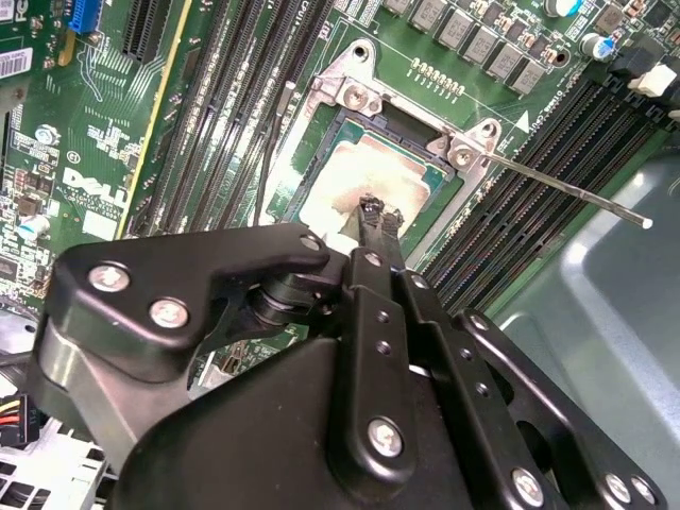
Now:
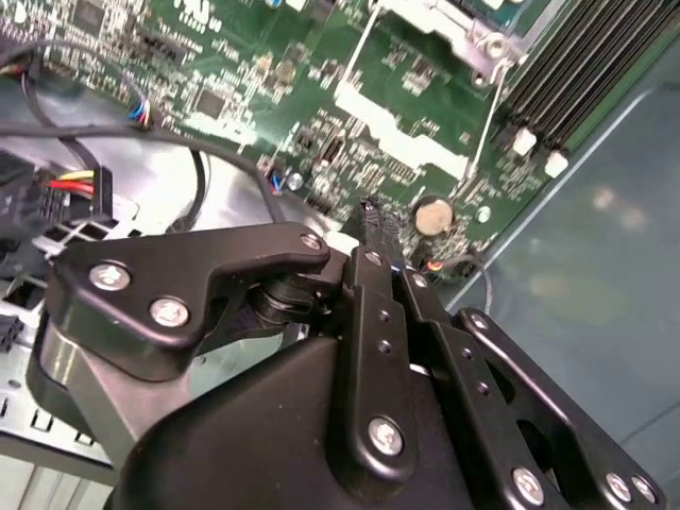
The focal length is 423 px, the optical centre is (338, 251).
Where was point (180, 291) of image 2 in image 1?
on the gripper
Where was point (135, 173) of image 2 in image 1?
hidden
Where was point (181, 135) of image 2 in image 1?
hidden
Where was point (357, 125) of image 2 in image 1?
hidden
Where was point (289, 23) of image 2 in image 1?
hidden
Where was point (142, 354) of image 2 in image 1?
on the gripper
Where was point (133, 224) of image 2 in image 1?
hidden
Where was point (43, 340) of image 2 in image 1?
on the gripper
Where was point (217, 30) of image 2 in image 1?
hidden
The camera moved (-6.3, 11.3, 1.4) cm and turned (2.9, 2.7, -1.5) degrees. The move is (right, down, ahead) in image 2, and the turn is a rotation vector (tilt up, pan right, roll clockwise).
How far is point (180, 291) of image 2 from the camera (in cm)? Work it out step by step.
Same point in image 1: it moves with the camera, so can't triangulate
Depth ~ 7.7 cm
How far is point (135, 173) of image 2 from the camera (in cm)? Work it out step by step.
Same point in image 1: hidden, so can't triangulate
Depth ~ 22.5 cm
